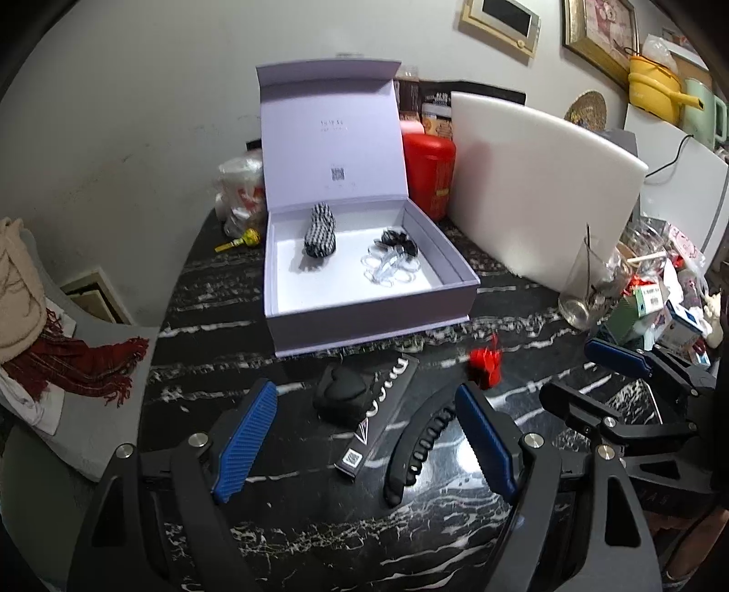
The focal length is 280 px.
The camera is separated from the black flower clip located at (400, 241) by 38.6 centimeters.
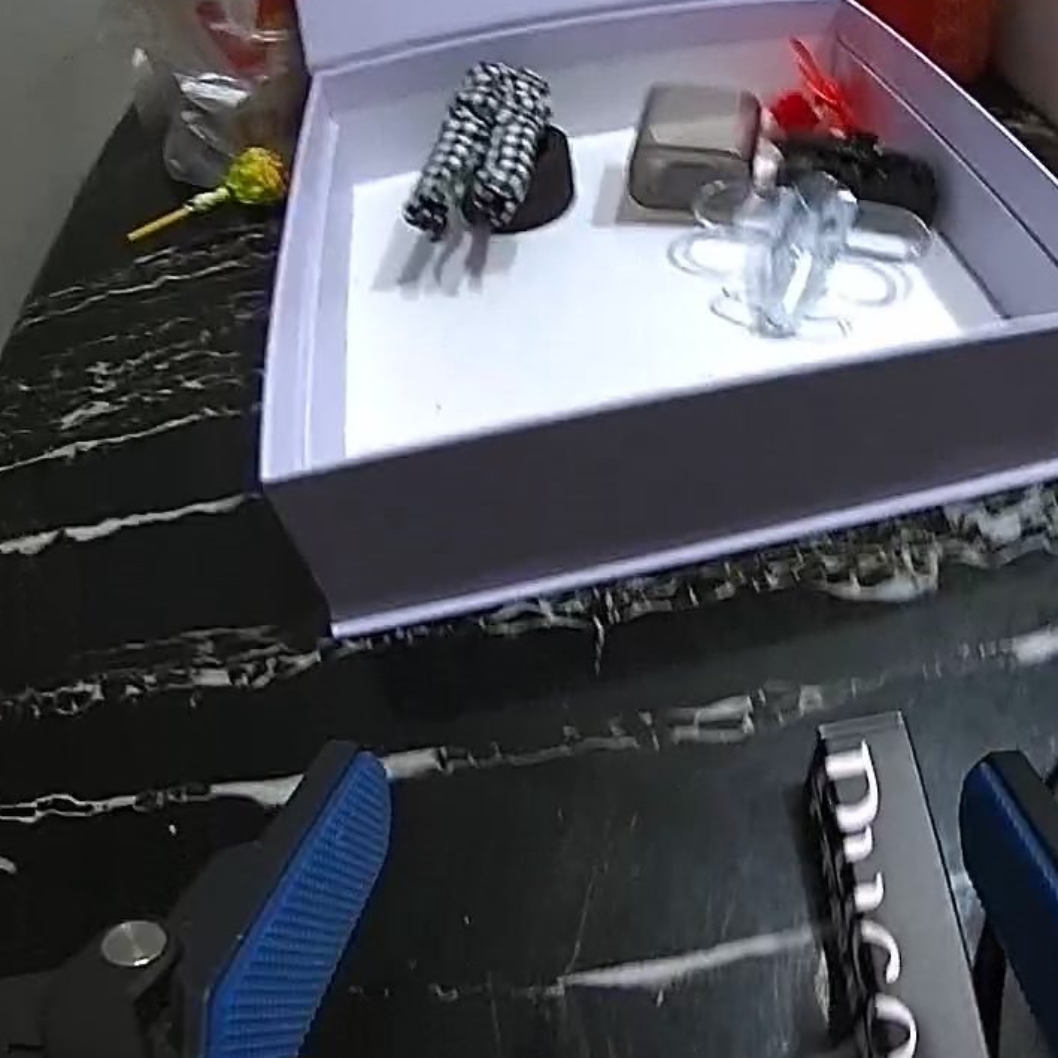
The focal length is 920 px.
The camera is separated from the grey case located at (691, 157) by 29.8 centimeters.
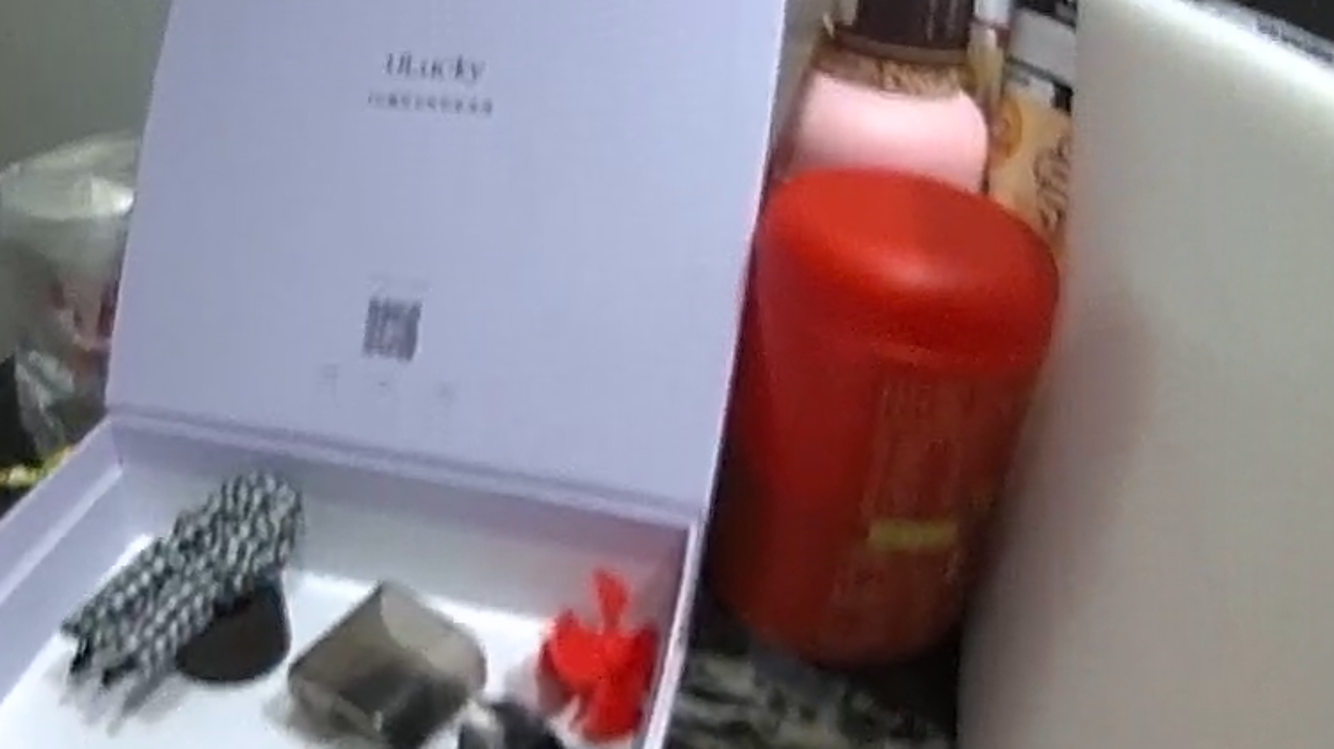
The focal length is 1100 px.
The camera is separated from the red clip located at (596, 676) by 33.8 centimeters.
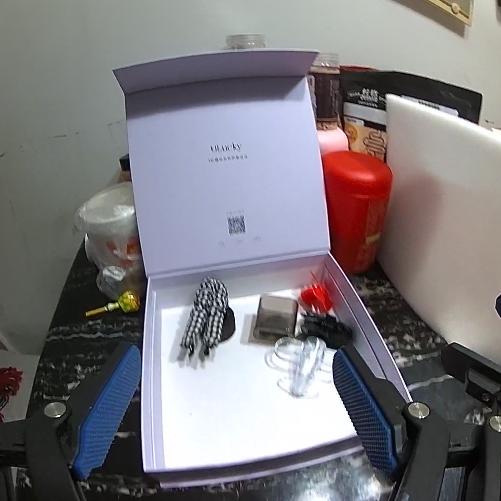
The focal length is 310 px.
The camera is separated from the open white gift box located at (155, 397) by 27.0 centimeters.
